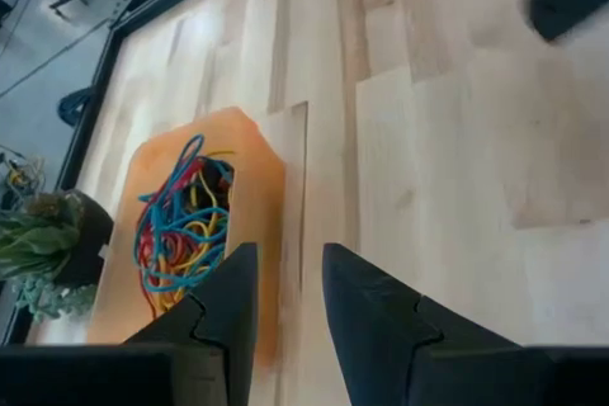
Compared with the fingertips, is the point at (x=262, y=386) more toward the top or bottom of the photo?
Bottom.

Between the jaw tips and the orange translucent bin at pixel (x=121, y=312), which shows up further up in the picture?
The jaw tips.

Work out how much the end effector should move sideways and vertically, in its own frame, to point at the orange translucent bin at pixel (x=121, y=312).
Left 4.4 inches, down 5.6 inches.

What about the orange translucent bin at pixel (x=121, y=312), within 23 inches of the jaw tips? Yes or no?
Yes.

